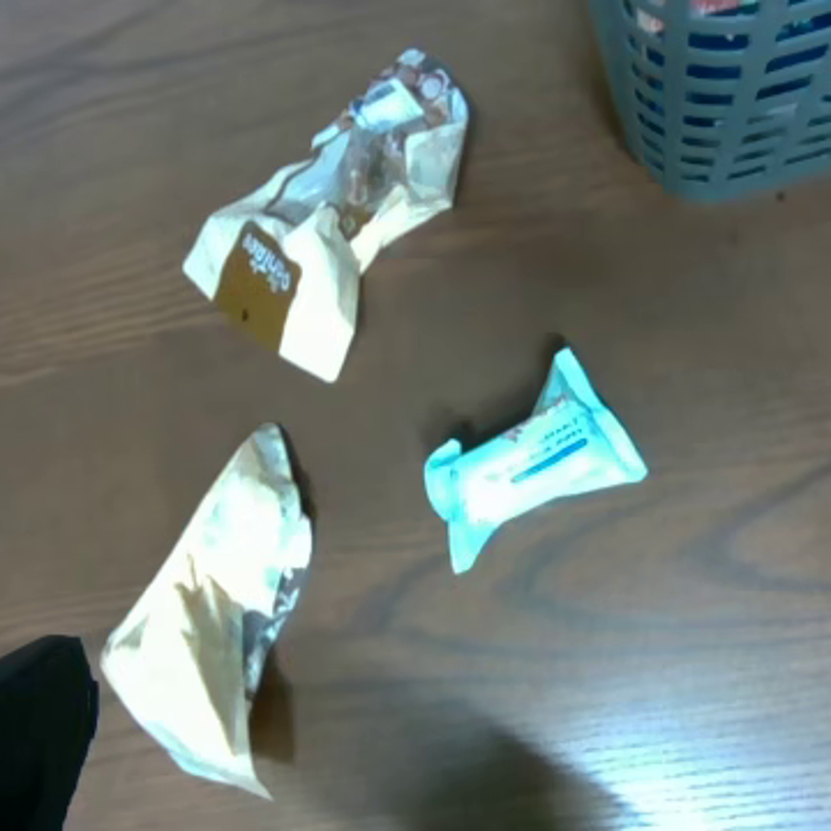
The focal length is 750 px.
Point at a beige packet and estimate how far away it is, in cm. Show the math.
Pixel: (192, 642)
Edges: (178, 765), (231, 458)
Apparent size = sqrt((231 - 178)^2 + (765 - 458)^2) = 312 px
Physical size ≈ 18.0 cm
Depth = focal length * physical size / apparent size = 750 * 18.0 / 312 = 43.3 cm
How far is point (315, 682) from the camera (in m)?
0.462
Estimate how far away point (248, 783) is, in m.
0.422
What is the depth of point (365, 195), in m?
0.488
